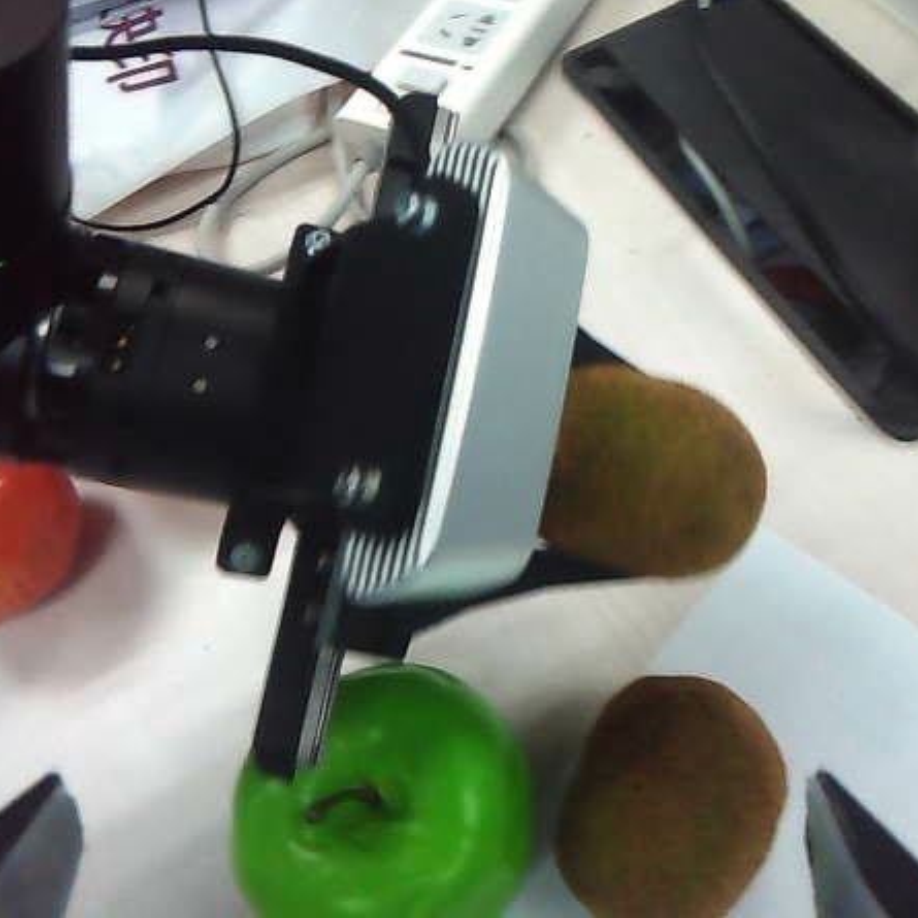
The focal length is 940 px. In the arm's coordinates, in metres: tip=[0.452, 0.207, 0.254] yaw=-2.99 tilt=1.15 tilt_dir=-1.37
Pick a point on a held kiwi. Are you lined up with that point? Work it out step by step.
Held kiwi: at (650, 471)
Where the gripper would land, going straight down: below the picture
Gap right in the picture: about 0.026 m
Gap up in the picture: about 0.090 m
Picture right, in the arm's axes = (cos(yaw), sin(yaw)) = (cos(-2.99), sin(-2.99)) = (-0.989, -0.151)
Picture up, in the arm's axes = (-sin(yaw), cos(yaw)) = (0.151, -0.989)
Move = gap right * picture right + gap up * picture up = 0.026 * (-0.989, -0.151) + 0.090 * (0.151, -0.989) = (-0.012, -0.093) m
New position = tip + move = (0.452, 0.207) + (-0.012, -0.093) = (0.440, 0.114) m
Distance to move = sqrt((-0.012)^2 + (-0.093)^2) = 0.094 m
Lined up (within 0.02 m)? 0.094 >= 0.02, so no
